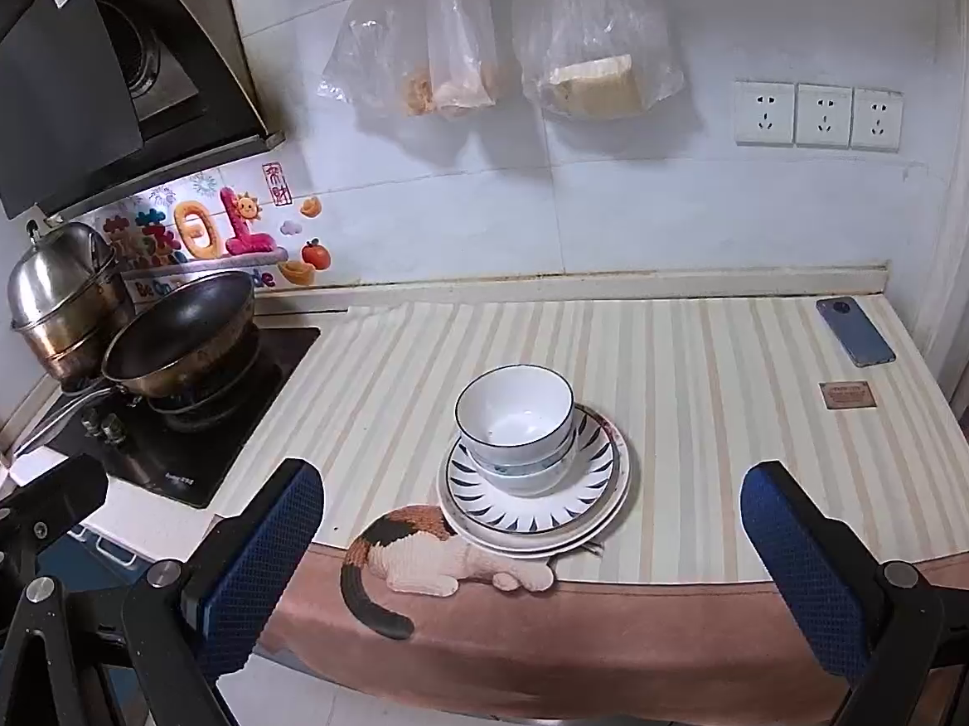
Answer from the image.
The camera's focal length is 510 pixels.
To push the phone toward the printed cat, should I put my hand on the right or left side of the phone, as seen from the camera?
right

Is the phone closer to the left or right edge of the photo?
right

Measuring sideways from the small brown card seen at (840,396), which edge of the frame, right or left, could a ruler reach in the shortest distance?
right

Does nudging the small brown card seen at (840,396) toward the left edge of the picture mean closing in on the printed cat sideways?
yes

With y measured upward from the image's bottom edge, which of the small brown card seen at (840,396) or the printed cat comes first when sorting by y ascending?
the printed cat

